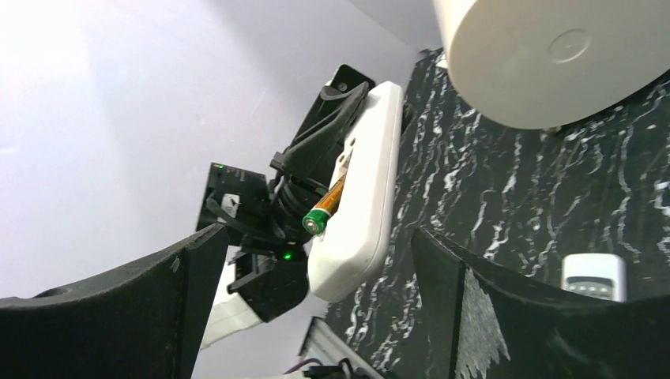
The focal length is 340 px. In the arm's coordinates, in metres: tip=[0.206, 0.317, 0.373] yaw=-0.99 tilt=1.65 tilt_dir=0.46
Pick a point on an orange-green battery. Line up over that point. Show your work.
Orange-green battery: pixel (314, 220)
Spot straight below the gripper: (317, 233)
Error right in the picture: about 0.002 m
Error up in the picture: about 0.005 m
Picture right, in the arm's axes = (cos(yaw), sin(yaw)) = (cos(-0.99), sin(-0.99)) = (0.549, -0.836)
Picture up, in the arm's axes = (-sin(yaw), cos(yaw)) = (0.836, 0.549)
Move = error right * picture right + error up * picture up = 0.002 * (0.549, -0.836) + 0.005 * (0.836, 0.549) = (0.005, 0.001) m
Goal = tip + move = (0.206, 0.317) + (0.005, 0.001) = (0.211, 0.318) m
Length of the move = sqrt(0.005^2 + 0.001^2) = 0.005 m
Lined up to begin with (within 0.02 m)? 0.005 < 0.02, so yes
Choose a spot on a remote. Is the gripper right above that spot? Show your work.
Remote: pixel (594, 272)
Spot straight below the gripper: (317, 233)
Error right in the picture: about -0.003 m
Error up in the picture: about 0.105 m (measured parallel to the ground, though from here the point appears below the landing spot)
Picture right, in the arm's axes = (cos(yaw), sin(yaw)) = (cos(-0.99), sin(-0.99)) = (0.549, -0.836)
Picture up, in the arm's axes = (-sin(yaw), cos(yaw)) = (0.836, 0.549)
Move = error right * picture right + error up * picture up = -0.003 * (0.549, -0.836) + 0.105 * (0.836, 0.549) = (0.086, 0.060) m
Goal = tip + move = (0.206, 0.317) + (0.086, 0.060) = (0.292, 0.377) m
Length of the move = sqrt(0.086^2 + 0.060^2) = 0.105 m
Lined up (within 0.02 m)? 0.105 >= 0.02, so no
